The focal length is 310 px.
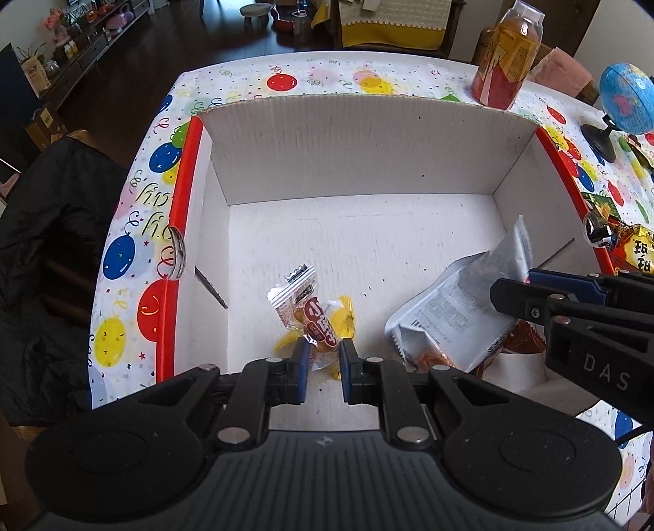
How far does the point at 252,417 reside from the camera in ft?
0.218

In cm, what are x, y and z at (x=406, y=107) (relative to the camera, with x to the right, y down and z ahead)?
(6.0, -11.9, 19.2)

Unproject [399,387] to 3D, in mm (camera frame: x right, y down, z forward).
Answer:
(22, 33, 82)

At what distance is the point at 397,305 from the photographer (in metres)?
0.239

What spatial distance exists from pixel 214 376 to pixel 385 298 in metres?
0.175

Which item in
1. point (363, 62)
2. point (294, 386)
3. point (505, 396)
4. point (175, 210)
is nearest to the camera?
point (505, 396)

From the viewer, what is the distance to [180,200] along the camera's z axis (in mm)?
147

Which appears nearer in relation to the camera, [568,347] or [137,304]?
[568,347]

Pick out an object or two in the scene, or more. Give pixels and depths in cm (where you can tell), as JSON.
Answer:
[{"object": "large white pouch", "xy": [453, 311], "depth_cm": 16.4}, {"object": "red-and-yellow wrapped snack", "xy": [323, 322], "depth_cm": 15.1}, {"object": "globe", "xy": [623, 97]}, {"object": "white cardboard box", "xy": [360, 151], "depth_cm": 22.9}, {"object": "small clear snack packet", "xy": [298, 300]}]

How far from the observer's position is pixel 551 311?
0.103 m

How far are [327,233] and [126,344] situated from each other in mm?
199

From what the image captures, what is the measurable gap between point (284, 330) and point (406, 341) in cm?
9.9

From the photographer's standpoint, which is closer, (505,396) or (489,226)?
(505,396)

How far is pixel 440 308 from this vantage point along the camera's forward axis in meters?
0.169

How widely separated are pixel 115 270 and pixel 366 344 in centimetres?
23.5

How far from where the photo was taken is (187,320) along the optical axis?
0.141 metres

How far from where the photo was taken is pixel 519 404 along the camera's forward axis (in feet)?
0.203

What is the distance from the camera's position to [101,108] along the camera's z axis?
57.28 inches
